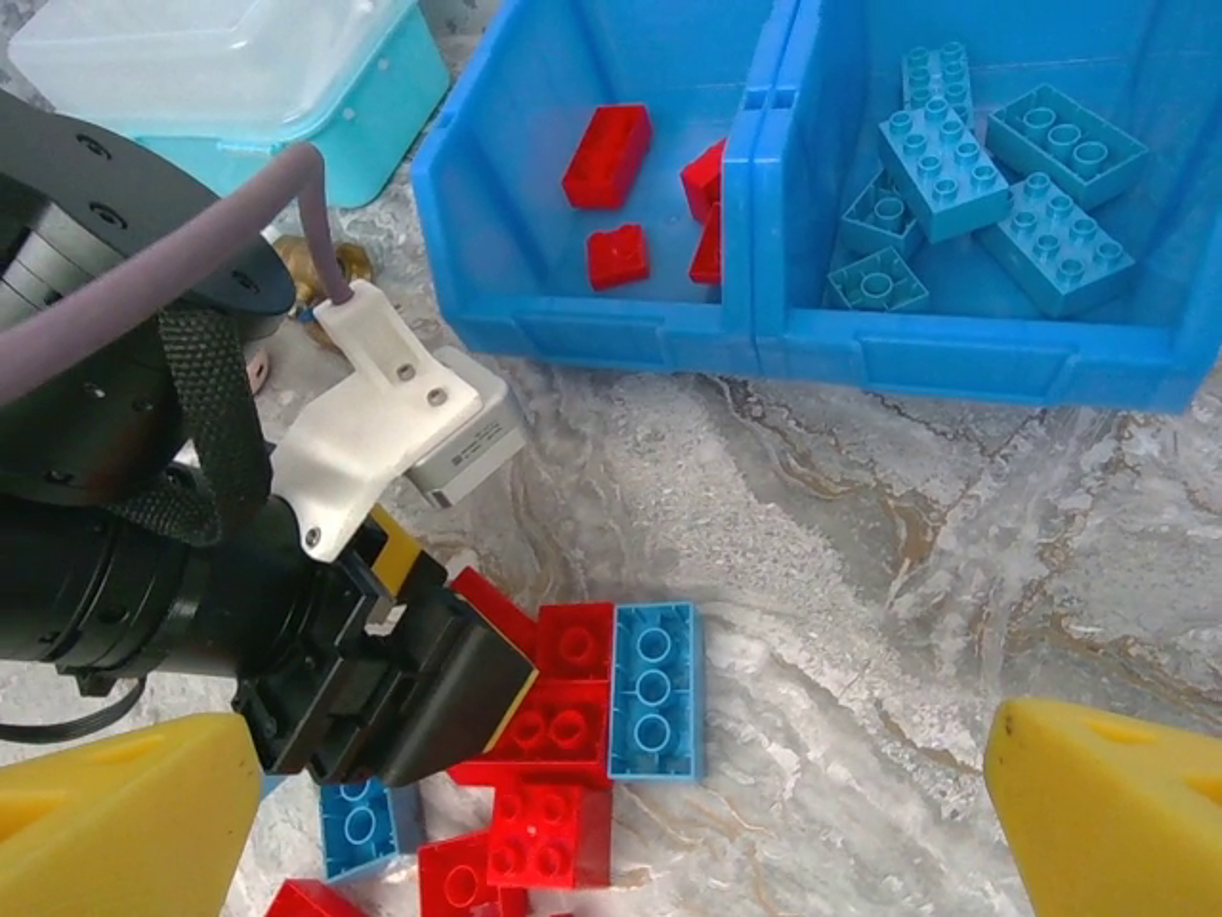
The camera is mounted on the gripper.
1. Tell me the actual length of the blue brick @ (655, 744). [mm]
About 63 millimeters.
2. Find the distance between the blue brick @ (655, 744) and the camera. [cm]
About 26.9 centimeters.
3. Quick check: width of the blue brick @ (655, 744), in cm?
About 3.3 centimeters.
